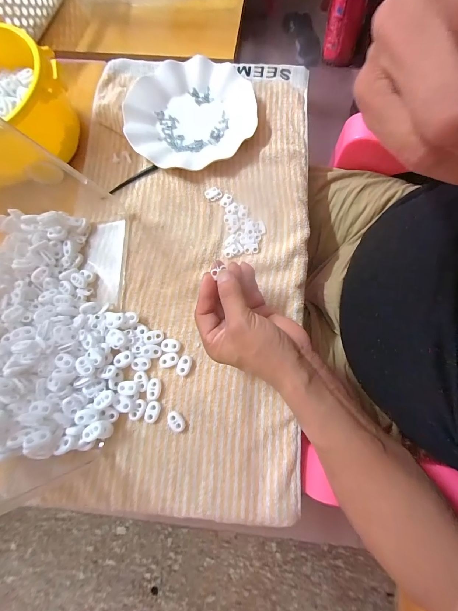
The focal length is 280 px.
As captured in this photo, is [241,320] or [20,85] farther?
[20,85]

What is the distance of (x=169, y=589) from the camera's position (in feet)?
2.675

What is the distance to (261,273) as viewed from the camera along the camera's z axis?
34.8 centimetres

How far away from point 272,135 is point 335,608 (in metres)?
1.042

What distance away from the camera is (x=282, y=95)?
0.387m

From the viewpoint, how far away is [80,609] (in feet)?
2.723

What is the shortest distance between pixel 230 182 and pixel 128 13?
385 mm

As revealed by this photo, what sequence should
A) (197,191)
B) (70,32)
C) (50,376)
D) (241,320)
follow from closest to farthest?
(241,320) < (50,376) < (197,191) < (70,32)

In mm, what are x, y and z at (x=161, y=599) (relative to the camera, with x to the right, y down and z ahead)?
(-159, 724, 811)

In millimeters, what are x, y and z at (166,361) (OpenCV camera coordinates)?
(-69, 62, 344)

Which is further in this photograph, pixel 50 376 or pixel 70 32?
pixel 70 32

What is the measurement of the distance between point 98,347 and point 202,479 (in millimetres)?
184

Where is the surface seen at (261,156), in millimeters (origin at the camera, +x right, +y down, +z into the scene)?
(46, -208, 366)

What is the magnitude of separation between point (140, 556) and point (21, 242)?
2.769 ft

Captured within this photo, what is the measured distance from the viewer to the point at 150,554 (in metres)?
0.824

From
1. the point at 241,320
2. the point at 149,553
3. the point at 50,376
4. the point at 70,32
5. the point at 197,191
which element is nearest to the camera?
the point at 241,320

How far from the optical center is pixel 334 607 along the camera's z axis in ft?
2.379

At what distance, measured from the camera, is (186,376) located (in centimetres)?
34.3

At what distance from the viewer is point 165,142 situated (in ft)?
1.284

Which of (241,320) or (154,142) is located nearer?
(241,320)

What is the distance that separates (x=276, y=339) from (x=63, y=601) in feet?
3.335

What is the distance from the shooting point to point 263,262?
342 mm

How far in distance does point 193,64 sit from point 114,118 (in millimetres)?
143
